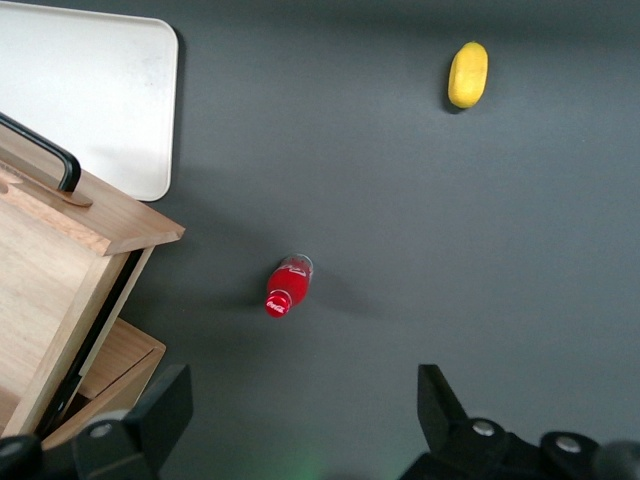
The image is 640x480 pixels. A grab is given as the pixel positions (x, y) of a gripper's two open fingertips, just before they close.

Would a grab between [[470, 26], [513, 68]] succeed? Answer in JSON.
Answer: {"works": false, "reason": "misses"}

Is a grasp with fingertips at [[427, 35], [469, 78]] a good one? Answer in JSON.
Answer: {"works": false, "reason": "finger_hits_object"}

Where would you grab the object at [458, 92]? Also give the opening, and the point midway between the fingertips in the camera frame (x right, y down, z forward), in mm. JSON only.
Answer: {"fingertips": [[441, 73], [487, 79]], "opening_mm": 67, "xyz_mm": [202, -236, 551]}

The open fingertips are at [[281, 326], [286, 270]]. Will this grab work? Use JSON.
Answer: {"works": true}

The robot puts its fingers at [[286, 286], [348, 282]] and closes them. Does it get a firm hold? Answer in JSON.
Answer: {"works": false, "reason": "finger_hits_object"}

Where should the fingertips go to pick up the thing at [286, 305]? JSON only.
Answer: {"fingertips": [[249, 295], [311, 297]]}

